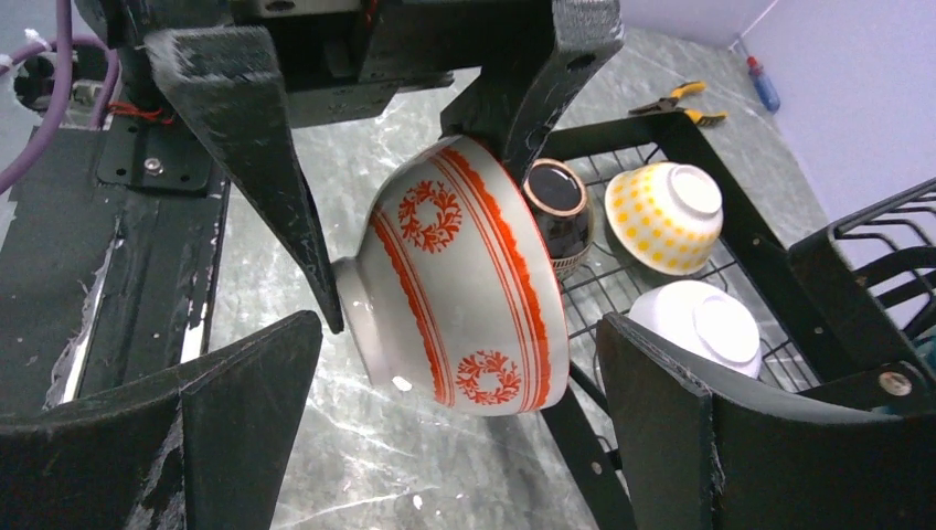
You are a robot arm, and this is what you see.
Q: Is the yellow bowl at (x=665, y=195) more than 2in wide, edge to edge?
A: Yes
